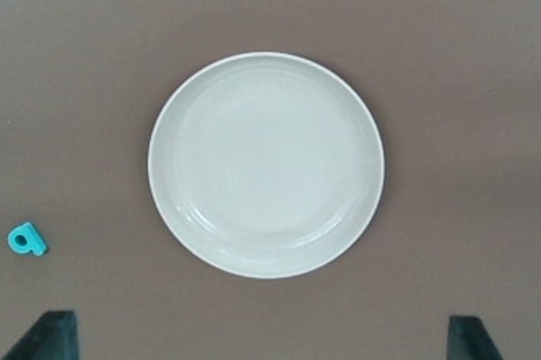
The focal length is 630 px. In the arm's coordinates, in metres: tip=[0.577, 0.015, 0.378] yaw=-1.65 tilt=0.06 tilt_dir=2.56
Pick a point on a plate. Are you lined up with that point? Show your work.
Plate: pixel (267, 159)
Going straight down, the gripper lands at: (306, 96)
Offset right in the image ≈ -0.035 m
Offset up in the image ≈ -0.056 m
Image right, in the arm's axes = (cos(yaw), sin(yaw)) = (cos(-1.65), sin(-1.65)) = (-0.079, -0.997)
Image up, in the arm's axes = (-sin(yaw), cos(yaw)) = (0.997, -0.079)
Move = offset right * image right + offset up * image up = -0.035 * (-0.079, -0.997) + (-0.056) * (0.997, -0.079) = (-0.053, 0.039) m
Goal = tip + move = (0.577, 0.015) + (-0.053, 0.039) = (0.524, 0.054) m
Distance to move = sqrt((-0.053)^2 + 0.039^2) = 0.066 m
Lined up (within 0.02 m)? 0.066 >= 0.02, so no
